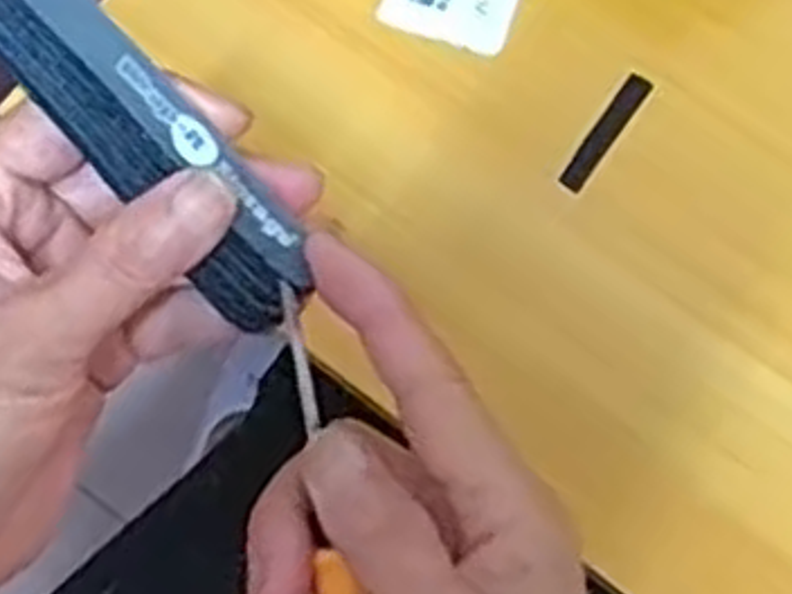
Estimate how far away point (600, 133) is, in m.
0.49
